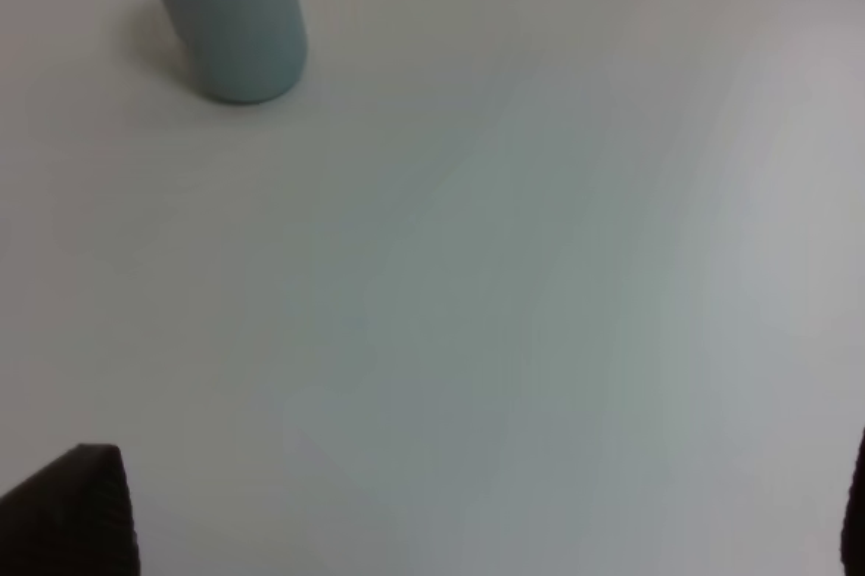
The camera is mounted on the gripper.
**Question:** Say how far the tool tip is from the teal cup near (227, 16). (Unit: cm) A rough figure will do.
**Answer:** 37 cm

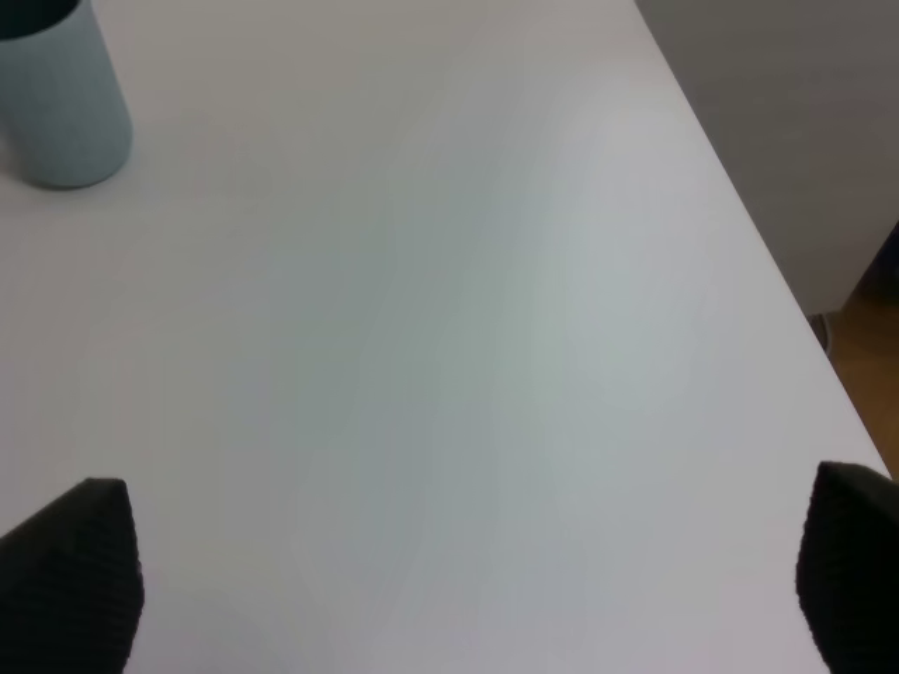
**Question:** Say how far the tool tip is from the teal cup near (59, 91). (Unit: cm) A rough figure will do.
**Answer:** 38 cm

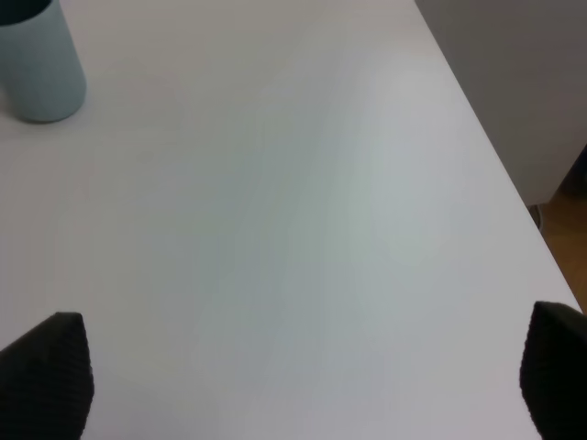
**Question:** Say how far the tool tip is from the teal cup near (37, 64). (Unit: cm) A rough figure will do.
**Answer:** 38 cm

